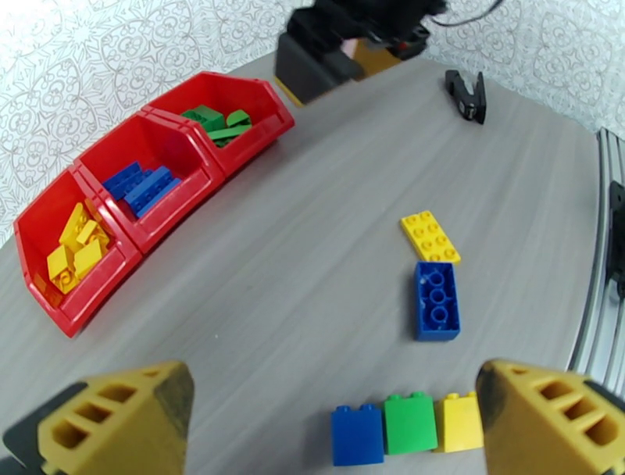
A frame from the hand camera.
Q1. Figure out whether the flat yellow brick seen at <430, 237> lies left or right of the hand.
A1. right

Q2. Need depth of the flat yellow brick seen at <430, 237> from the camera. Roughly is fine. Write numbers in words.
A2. twenty-nine centimetres

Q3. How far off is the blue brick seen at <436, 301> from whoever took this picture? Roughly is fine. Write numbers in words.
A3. twenty-five centimetres

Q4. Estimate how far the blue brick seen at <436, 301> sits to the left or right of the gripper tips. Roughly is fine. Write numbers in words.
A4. right nine centimetres

